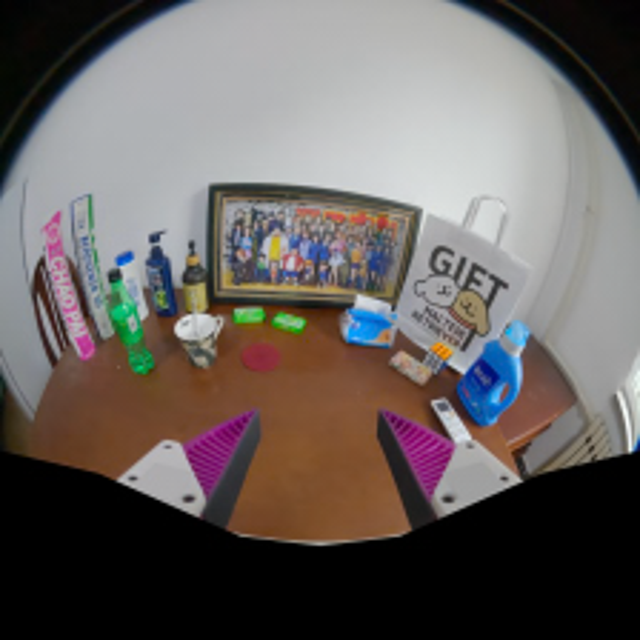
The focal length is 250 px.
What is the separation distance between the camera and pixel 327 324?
71.2cm

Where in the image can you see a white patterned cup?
(198, 335)

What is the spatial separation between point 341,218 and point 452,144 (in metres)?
0.506

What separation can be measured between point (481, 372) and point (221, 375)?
0.579 meters

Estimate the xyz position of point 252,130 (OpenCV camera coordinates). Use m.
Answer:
(-0.188, -0.525, 0.523)

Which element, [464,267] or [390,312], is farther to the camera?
[390,312]

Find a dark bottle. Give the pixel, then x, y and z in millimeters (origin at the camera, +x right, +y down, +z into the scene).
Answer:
[192,275], at (-332, -113, 584)

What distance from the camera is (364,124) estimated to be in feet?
1.818

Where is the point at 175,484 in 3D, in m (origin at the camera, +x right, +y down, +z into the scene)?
(-0.054, 0.061, 0.064)

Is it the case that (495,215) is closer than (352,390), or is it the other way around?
(352,390)

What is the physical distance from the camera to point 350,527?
0.919 ft

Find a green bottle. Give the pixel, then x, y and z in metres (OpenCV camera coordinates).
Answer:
[135, 321], at (-0.361, 0.004, 0.390)

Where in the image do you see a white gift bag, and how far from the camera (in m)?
[450,290], 0.574 m

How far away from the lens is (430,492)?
6.7cm

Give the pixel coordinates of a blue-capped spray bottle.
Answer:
[124, 281]

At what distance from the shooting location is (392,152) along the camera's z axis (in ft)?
2.013

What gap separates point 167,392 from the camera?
432mm

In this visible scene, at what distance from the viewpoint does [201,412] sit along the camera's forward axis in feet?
1.368

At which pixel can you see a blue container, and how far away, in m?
(498, 372), 0.425 m

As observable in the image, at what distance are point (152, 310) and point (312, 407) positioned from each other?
0.564 metres

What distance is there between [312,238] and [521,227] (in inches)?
38.92

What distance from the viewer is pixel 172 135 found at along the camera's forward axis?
46.8 cm

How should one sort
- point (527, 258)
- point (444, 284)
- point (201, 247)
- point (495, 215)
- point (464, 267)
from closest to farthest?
point (464, 267)
point (444, 284)
point (201, 247)
point (495, 215)
point (527, 258)
